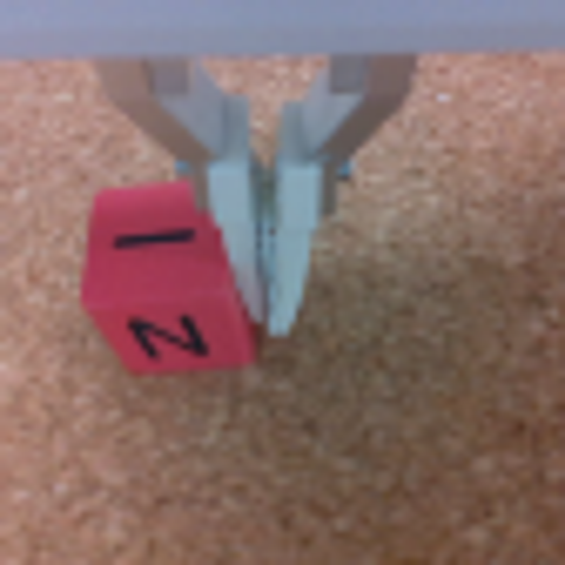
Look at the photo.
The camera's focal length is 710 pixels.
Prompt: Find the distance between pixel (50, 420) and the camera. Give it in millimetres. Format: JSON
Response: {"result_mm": 183}

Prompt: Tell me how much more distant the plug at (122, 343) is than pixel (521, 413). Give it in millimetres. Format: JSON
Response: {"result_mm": null}

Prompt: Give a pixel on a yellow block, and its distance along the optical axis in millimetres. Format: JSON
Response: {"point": null, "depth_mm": null}

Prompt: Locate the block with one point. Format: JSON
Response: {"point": [158, 292]}

